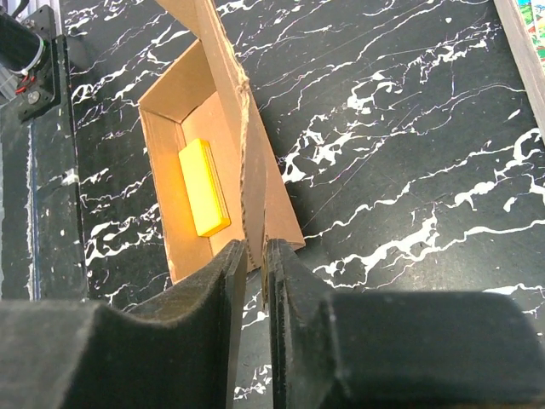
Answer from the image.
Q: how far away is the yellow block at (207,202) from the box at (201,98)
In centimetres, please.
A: 10.7 cm
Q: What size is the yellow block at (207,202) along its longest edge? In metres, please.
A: 0.088 m
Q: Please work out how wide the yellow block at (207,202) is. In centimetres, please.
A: 3.0 cm
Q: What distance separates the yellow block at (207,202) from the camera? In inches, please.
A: 11.6 in
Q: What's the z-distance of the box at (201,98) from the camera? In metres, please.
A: 0.326 m
